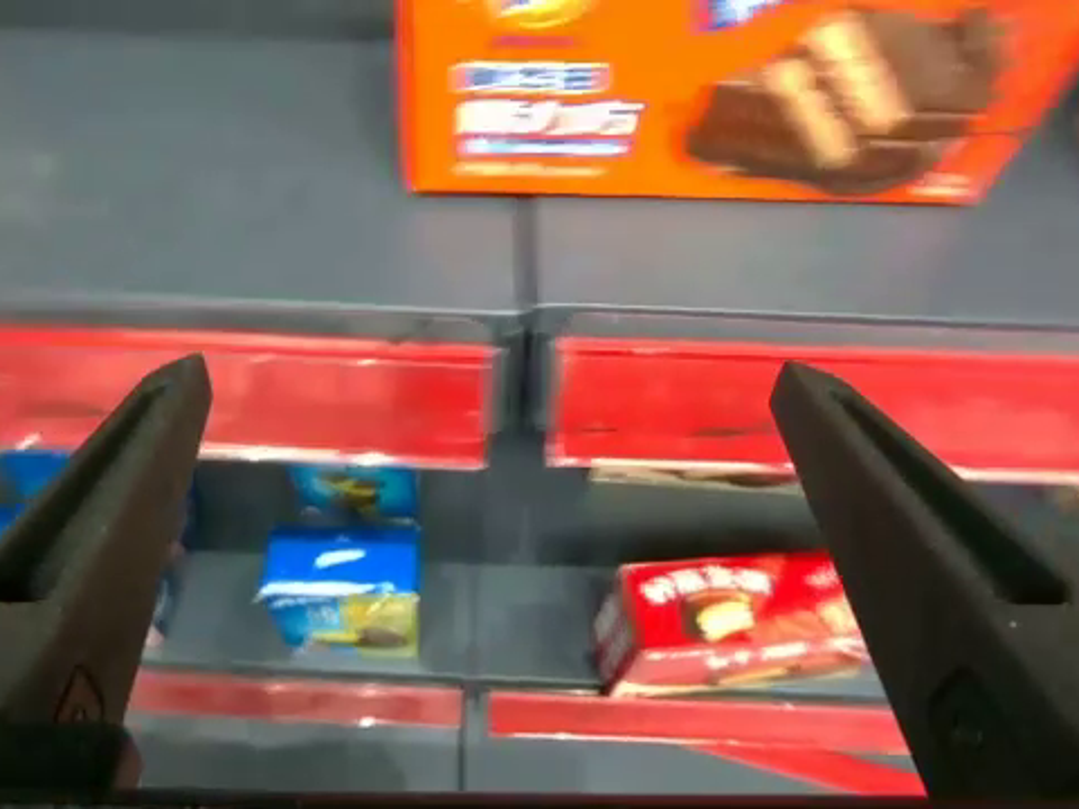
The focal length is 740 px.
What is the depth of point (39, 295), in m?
0.215
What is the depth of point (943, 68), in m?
0.197
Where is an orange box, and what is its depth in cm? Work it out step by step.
Pixel: (749, 100)
Endpoints: (401, 102), (1050, 102)
Size in the image = 1050 - 401 = 649 px
Physical size ≈ 18.1 cm
Distance from the camera = focal length × physical size / size in the image = 740 × 18.1 / 649 = 20.6 cm
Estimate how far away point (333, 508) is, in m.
0.636
